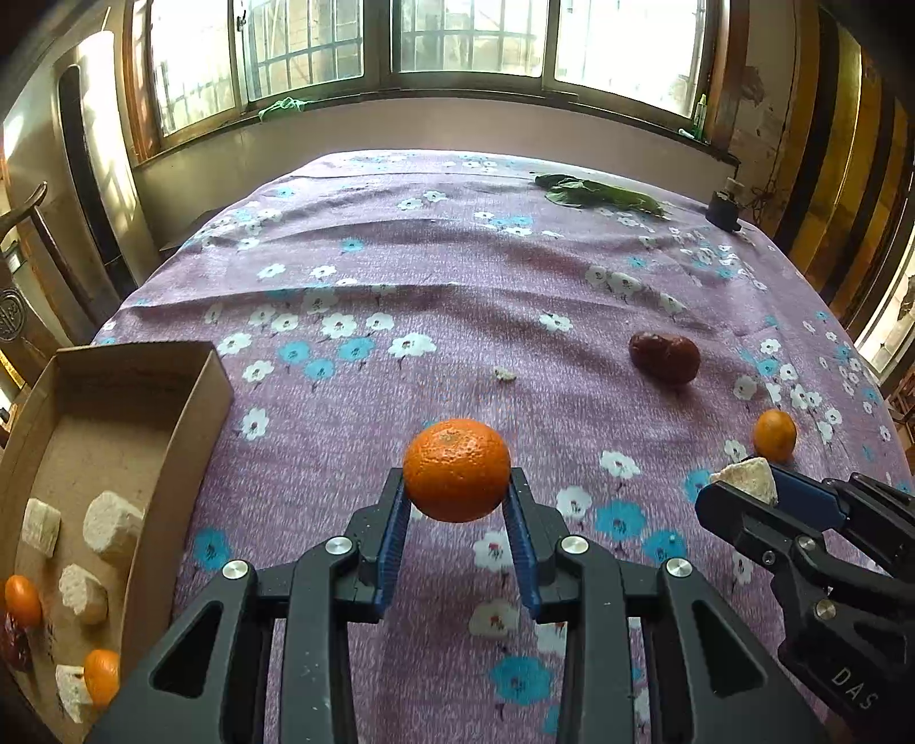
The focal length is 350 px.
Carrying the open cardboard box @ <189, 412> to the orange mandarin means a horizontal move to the right in the frame.
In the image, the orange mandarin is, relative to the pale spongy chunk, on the left.
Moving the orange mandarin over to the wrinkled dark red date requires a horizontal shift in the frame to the right.
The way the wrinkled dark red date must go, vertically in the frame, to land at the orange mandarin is down.
